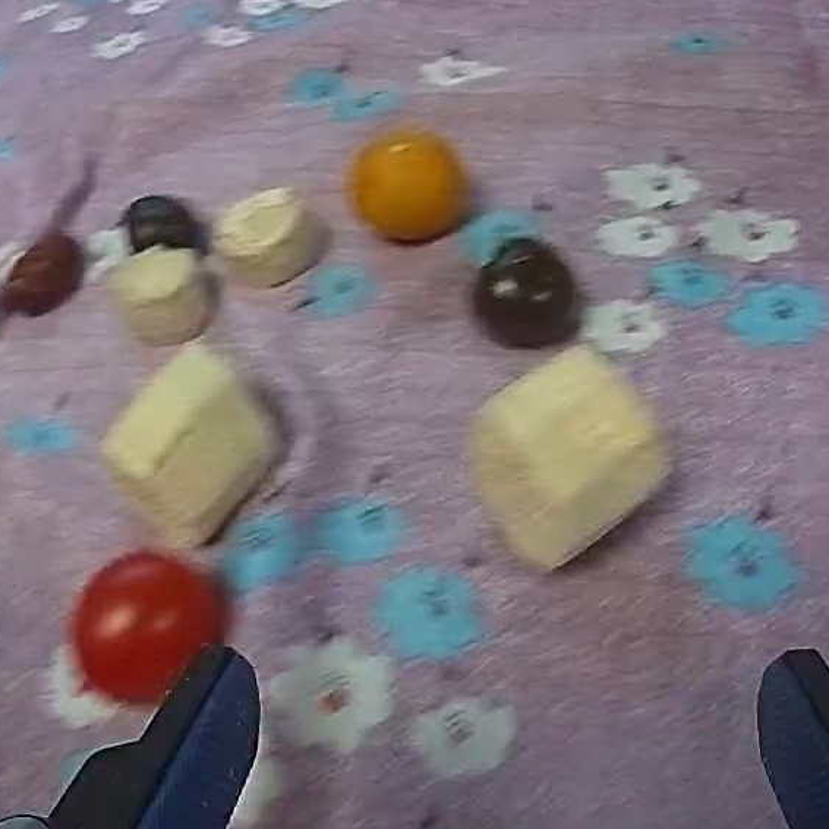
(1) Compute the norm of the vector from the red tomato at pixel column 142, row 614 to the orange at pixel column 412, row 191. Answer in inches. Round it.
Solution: Around 5 in.
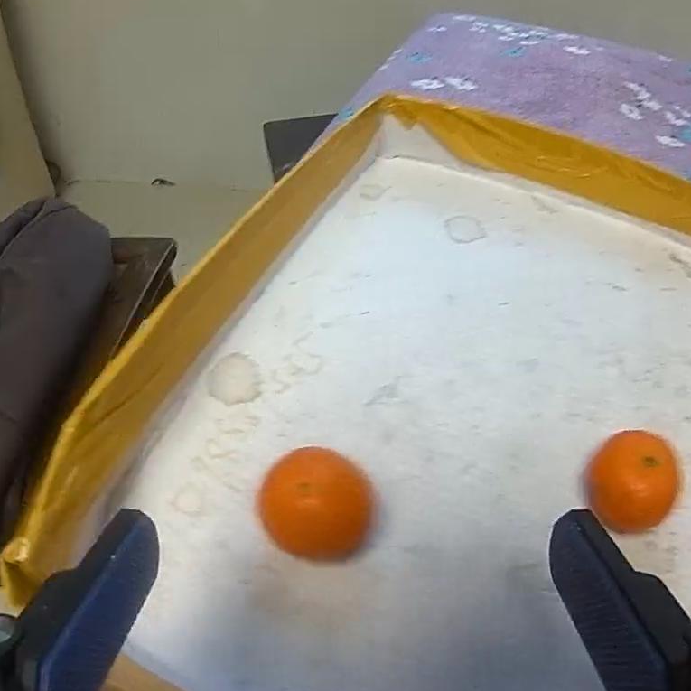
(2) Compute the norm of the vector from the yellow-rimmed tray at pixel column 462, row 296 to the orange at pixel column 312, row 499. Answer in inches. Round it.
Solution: Around 5 in.
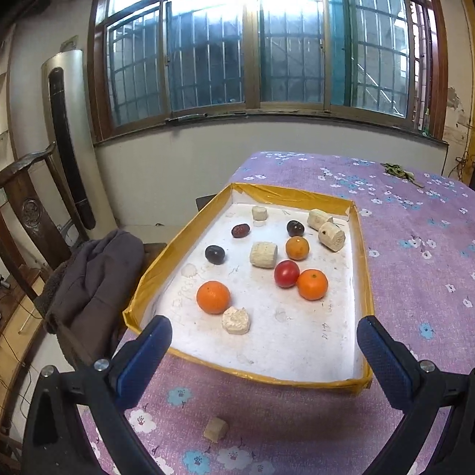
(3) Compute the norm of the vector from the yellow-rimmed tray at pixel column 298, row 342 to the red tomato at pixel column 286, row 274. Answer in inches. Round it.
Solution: Around 3 in.
